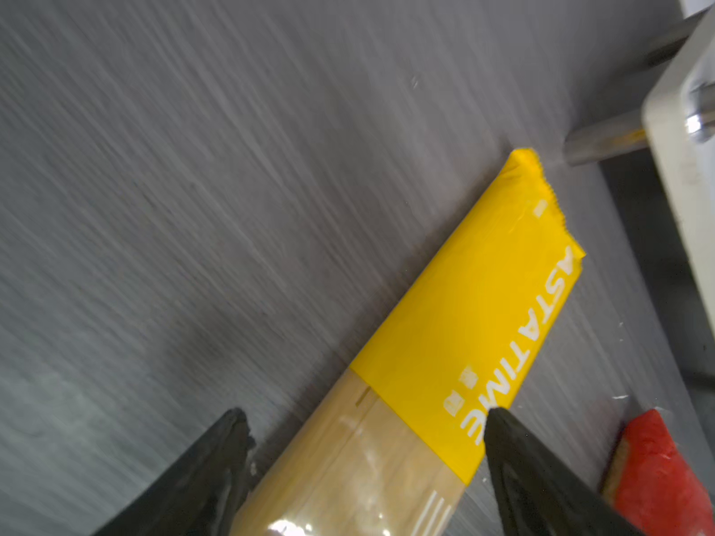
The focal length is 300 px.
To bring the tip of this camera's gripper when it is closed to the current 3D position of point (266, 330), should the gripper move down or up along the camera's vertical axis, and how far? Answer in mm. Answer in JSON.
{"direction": "up", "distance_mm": 24}

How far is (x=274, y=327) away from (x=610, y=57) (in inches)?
12.59

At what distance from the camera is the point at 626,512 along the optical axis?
8.17 inches

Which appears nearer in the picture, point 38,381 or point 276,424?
point 38,381

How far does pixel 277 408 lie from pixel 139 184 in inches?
3.69

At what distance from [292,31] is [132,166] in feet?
0.27

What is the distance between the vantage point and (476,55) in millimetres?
170

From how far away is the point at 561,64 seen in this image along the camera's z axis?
0.673 ft

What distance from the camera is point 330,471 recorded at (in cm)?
11.6

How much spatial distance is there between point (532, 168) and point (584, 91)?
11.8 centimetres

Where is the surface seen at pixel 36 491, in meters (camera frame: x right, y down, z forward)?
(-0.097, 0.063, 0.094)

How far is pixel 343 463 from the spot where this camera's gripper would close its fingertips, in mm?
32

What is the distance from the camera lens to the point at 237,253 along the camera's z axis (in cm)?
11.7

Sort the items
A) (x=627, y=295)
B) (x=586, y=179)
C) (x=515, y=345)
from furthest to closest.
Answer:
(x=627, y=295) → (x=586, y=179) → (x=515, y=345)

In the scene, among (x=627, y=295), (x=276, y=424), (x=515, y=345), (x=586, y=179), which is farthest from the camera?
(x=627, y=295)

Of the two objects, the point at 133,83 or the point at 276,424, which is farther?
the point at 276,424

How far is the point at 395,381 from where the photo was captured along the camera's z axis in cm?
12.8

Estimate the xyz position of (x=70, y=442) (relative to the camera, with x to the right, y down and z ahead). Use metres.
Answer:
(-0.090, 0.051, 0.097)

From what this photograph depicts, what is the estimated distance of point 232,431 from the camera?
0.289 ft

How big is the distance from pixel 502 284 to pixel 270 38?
146 millimetres

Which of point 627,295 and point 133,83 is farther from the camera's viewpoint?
point 627,295

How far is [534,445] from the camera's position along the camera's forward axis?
76mm

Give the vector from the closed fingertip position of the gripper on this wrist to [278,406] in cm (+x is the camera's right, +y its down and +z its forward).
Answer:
(-3.4, 0.6, 2.8)

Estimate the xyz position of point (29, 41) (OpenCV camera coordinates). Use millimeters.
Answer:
(-100, -64, 90)

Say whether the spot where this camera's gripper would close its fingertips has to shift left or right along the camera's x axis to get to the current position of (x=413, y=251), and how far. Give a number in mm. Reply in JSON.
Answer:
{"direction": "right", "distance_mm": 28}

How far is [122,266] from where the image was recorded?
10.2 centimetres

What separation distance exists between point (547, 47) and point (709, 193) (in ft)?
0.42
